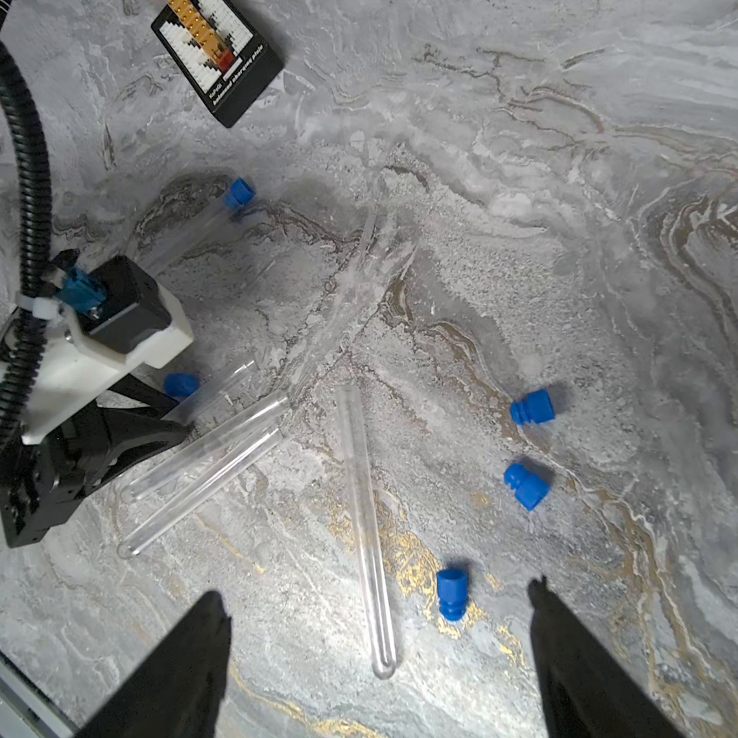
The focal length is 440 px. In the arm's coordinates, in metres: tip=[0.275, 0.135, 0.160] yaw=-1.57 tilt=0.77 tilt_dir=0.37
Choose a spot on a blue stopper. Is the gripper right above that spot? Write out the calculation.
Blue stopper: pixel (452, 578)
Where the gripper would land: (481, 542)
Offset right in the image ≈ -0.014 m
Offset up in the image ≈ -0.017 m
Image right, in the arm's axes = (cos(yaw), sin(yaw)) = (cos(-1.57), sin(-1.57)) = (0.001, -1.000)
Image up, in the arm's axes = (-sin(yaw), cos(yaw)) = (1.000, 0.001)
Move = offset right × image right + offset up × image up = -0.014 × (0.001, -1.000) + (-0.017) × (1.000, 0.001) = (-0.017, 0.014) m
Goal = tip + move = (0.275, 0.135) + (-0.017, 0.014) = (0.258, 0.149) m
Distance to move = √((-0.017)² + 0.014²) = 0.022 m
Lined up (within 0.02 m)? 0.022 ≥ 0.02, so no
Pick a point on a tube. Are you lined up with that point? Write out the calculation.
Tube: pixel (362, 508)
Where the gripper would land: (481, 542)
Offset right in the image ≈ -0.070 m
Offset up in the image ≈ 0.015 m
Image right, in the arm's axes = (cos(yaw), sin(yaw)) = (cos(-1.57), sin(-1.57)) = (0.001, -1.000)
Image up, in the arm's axes = (-sin(yaw), cos(yaw)) = (1.000, 0.001)
Move = offset right × image right + offset up × image up = -0.070 × (0.001, -1.000) + 0.015 × (1.000, 0.001) = (0.015, 0.070) m
Goal = tip + move = (0.275, 0.135) + (0.015, 0.070) = (0.290, 0.205) m
Distance to move = √(0.015² + 0.070²) = 0.072 m
Lined up (within 0.02 m)? 0.072 ≥ 0.02, so no
